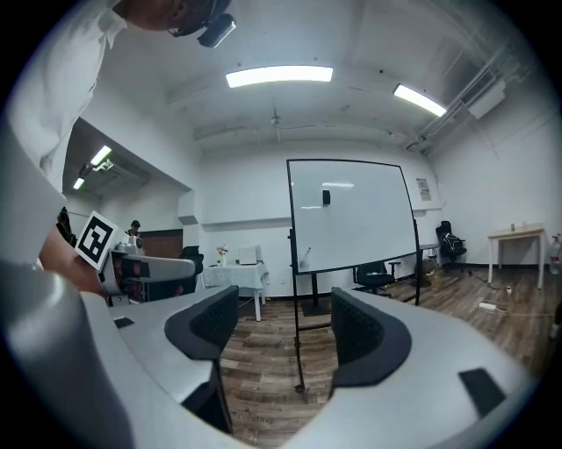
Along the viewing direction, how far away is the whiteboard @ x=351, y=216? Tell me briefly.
The whiteboard @ x=351, y=216 sits 0.98m from the camera.

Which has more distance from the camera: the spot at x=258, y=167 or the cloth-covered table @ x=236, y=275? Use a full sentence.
Out of the cloth-covered table @ x=236, y=275 and the spot at x=258, y=167, the one further from the camera is the spot at x=258, y=167.

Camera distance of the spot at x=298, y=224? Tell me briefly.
From the lens, the spot at x=298, y=224 is about 0.96m away.

